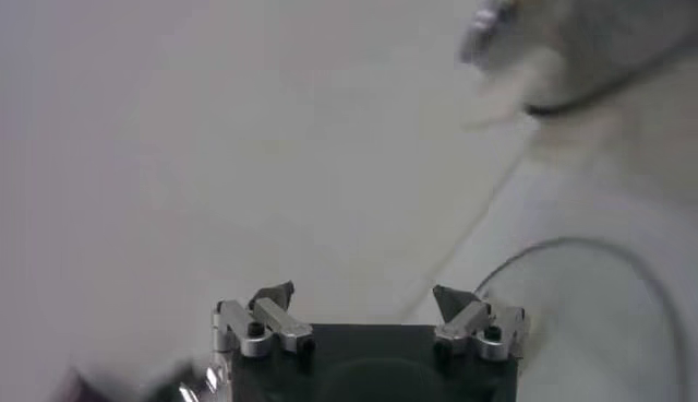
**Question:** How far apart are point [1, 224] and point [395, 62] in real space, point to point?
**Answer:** The estimated distance from point [395, 62] to point [1, 224] is 27.7 inches.

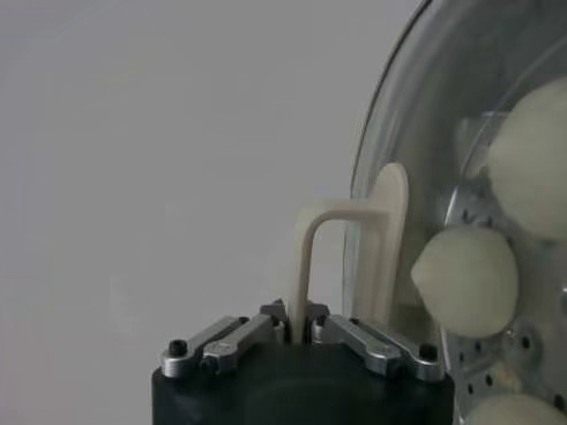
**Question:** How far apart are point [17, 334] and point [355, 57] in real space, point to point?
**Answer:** The estimated distance from point [355, 57] to point [17, 334] is 21.8 inches.

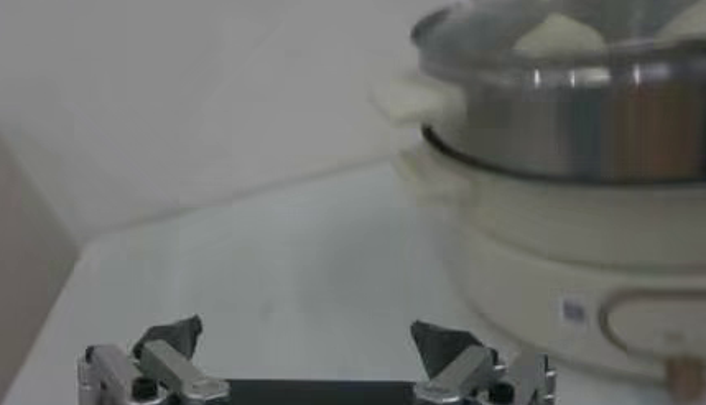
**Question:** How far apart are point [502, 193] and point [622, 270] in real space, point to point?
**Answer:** The estimated distance from point [622, 270] to point [502, 193] is 3.1 inches.

